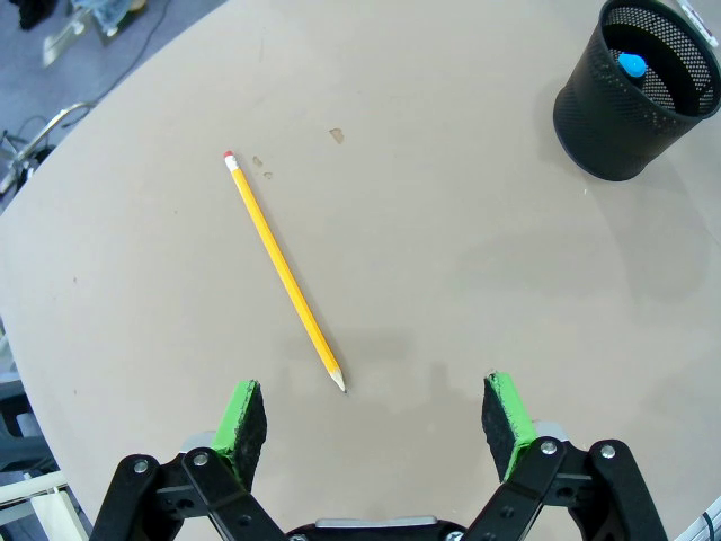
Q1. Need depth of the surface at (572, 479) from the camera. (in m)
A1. 0.087 m

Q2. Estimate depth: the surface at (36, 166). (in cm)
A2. 129.3 cm

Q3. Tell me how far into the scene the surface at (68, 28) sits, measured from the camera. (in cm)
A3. 162.1 cm

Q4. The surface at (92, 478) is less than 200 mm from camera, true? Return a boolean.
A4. False

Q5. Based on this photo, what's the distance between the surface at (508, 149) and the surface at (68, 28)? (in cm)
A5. 265.4 cm

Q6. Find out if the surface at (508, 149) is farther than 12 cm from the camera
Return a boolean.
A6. True

